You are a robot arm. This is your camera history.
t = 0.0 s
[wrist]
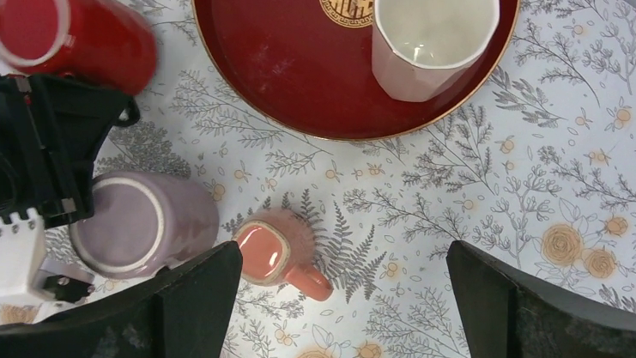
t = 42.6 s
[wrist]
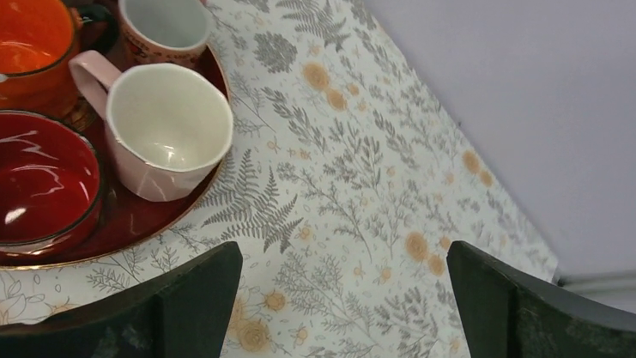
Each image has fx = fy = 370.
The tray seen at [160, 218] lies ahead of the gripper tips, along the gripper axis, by 12.6cm.
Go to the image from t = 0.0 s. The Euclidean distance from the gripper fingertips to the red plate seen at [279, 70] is 26.1cm.
